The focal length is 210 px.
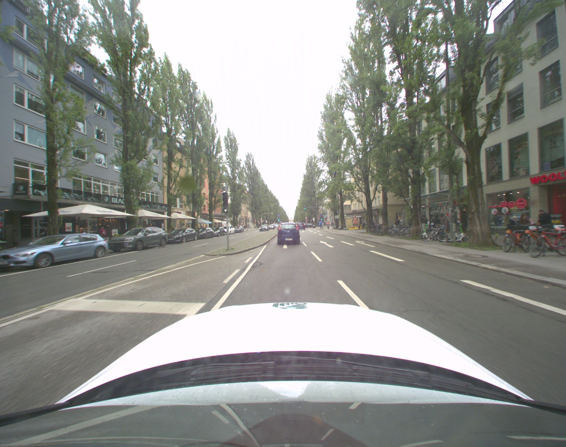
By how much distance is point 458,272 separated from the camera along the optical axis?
6.20 meters

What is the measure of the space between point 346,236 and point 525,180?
13877 mm

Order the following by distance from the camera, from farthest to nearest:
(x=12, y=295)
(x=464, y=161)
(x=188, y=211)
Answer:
(x=188, y=211) → (x=464, y=161) → (x=12, y=295)

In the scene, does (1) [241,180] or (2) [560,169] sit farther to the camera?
(1) [241,180]

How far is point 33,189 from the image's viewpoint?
58.4 feet

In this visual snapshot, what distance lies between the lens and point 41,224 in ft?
63.0

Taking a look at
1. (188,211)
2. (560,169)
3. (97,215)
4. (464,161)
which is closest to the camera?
(464,161)

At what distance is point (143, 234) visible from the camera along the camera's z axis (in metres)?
15.7

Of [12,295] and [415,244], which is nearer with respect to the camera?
[12,295]

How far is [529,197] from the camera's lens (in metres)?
14.8

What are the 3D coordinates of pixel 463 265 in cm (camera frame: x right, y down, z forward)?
(602, 146, 722)

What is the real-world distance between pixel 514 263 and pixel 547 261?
1.30 metres

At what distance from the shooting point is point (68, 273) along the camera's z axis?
25.7 ft

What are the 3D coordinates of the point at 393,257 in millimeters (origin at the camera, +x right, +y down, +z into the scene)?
(4641, 1501, 9258)

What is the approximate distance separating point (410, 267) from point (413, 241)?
9.38 metres

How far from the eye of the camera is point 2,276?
7782mm

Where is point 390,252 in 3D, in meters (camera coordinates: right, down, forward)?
(5.18, 1.48, 10.59)

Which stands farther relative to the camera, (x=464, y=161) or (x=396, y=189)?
(x=396, y=189)

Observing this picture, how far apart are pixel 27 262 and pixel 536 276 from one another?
1766 centimetres

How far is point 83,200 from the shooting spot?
2080 centimetres

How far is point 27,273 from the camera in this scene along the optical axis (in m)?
8.13

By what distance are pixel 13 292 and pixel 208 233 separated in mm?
22313

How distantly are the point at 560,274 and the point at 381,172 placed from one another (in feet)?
50.9
